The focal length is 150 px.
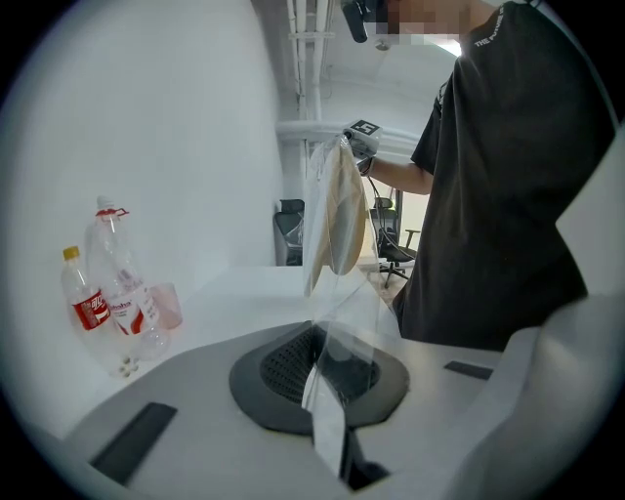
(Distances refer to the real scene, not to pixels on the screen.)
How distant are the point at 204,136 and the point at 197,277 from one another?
0.513m

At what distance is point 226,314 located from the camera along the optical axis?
13.04 inches

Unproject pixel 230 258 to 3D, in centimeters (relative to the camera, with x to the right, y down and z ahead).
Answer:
(-39.7, 3.9, 65.9)

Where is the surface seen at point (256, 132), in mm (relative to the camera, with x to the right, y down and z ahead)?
(-423, -881, 889)

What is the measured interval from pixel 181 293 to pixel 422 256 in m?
0.594

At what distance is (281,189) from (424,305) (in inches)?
82.98

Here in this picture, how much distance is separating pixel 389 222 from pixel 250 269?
2.361 meters

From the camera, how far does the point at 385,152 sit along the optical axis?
1893 mm

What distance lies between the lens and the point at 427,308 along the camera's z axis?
185 millimetres

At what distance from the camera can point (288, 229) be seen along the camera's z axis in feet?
5.119

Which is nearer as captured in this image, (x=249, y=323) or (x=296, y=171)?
(x=249, y=323)

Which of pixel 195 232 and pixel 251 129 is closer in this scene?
pixel 195 232

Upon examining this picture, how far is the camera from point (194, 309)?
0.335 m

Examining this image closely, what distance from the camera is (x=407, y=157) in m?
1.871

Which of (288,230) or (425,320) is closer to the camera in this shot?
(425,320)

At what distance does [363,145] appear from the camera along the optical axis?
27.5 centimetres

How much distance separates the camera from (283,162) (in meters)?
1.961
